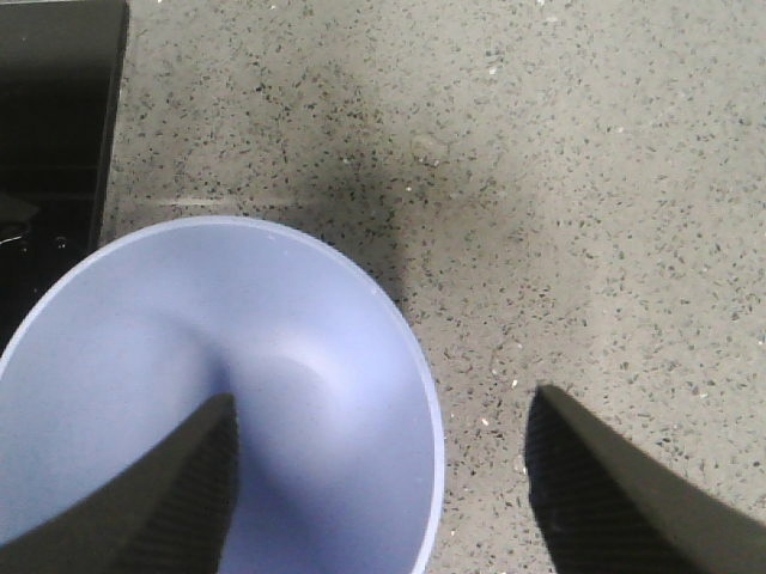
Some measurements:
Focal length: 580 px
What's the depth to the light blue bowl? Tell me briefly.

The depth is 23 cm.

